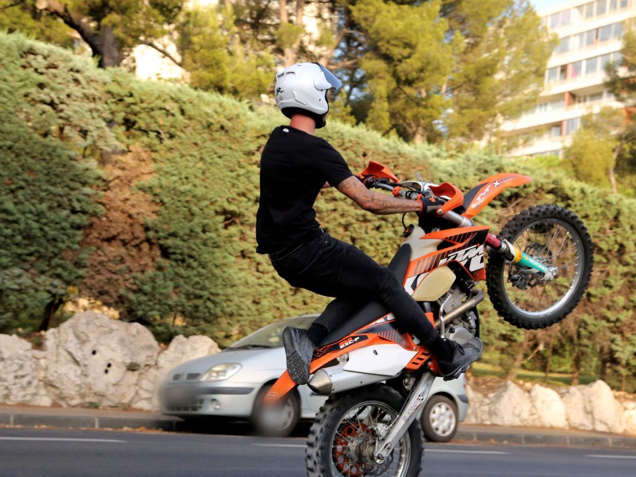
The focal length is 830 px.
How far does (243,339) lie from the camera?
1127 cm

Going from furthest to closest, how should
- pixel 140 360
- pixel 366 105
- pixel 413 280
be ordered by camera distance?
pixel 366 105
pixel 140 360
pixel 413 280

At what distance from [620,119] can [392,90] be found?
17.3m

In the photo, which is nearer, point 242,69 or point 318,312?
point 318,312

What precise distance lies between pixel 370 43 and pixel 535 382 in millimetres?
11091

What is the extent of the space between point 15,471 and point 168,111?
7507 mm

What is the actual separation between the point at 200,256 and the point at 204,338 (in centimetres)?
123

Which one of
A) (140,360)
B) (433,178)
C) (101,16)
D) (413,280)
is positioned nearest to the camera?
(413,280)

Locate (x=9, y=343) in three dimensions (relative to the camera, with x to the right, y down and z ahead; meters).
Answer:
(-4.03, 1.37, 10.97)

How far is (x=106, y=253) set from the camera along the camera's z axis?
12.0m

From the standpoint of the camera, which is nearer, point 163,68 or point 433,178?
point 433,178

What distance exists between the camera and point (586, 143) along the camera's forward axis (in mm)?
35095

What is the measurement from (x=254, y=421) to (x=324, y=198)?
460 cm

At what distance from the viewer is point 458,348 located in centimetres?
485

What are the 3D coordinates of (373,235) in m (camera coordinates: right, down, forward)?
(0.93, -0.06, 14.00)

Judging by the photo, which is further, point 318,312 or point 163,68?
point 163,68

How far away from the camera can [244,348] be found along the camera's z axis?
10806 mm

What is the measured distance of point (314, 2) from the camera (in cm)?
2434

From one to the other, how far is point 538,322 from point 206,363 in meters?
5.66

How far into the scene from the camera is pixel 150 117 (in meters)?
12.3

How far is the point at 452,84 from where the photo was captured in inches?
973

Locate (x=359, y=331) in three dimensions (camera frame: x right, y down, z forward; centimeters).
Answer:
(23, 51, 457)

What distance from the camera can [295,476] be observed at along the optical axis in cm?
629
